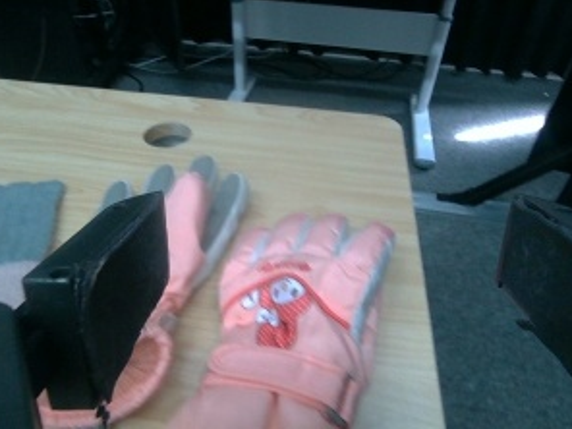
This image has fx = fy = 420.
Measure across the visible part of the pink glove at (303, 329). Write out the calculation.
Physical size ~ 9.0 cm
Edge pixels: (223, 315), (373, 342)
Apparent size = sqrt((373 - 223)**2 + (342 - 315)**2) = 152 px
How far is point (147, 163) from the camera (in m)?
0.405
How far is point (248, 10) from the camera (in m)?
1.512
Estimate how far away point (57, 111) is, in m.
0.473
